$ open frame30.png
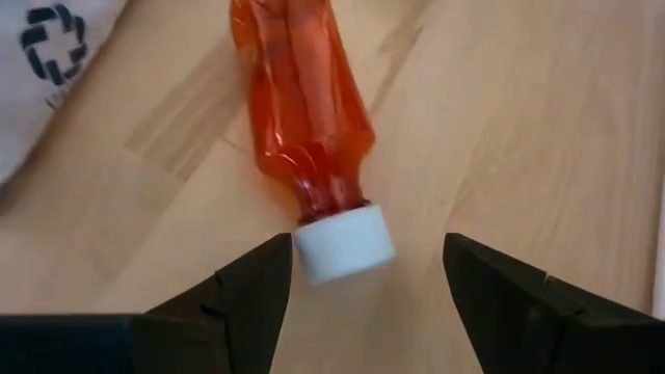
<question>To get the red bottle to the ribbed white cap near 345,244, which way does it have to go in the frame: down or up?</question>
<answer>Down.</answer>
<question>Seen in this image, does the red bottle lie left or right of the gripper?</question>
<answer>Left.</answer>
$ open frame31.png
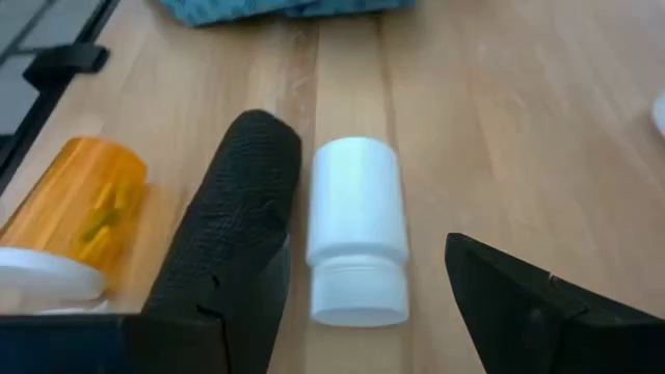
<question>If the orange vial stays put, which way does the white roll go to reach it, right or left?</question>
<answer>Left.</answer>
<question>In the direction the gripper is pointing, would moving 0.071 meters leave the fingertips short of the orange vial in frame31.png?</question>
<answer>Nope.</answer>
